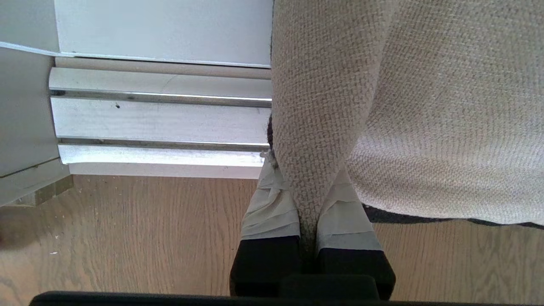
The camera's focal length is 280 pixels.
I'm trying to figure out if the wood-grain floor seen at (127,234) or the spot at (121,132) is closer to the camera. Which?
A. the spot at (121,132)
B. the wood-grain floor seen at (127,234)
A
